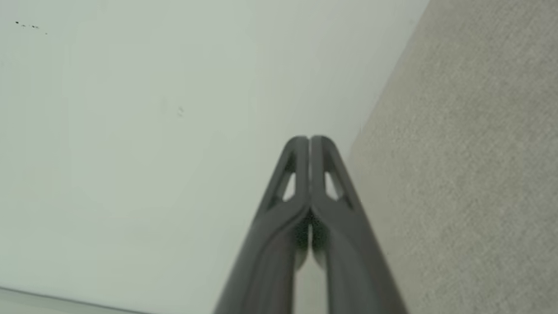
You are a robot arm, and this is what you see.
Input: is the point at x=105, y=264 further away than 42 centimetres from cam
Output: Yes.
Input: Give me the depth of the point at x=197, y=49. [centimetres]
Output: 62.7 centimetres.
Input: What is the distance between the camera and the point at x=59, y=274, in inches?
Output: 40.8 inches.
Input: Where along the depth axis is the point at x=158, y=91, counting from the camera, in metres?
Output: 0.684 metres.
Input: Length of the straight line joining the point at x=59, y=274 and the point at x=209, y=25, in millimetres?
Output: 783 millimetres.
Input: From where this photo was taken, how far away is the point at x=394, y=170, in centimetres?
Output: 34.6 centimetres.
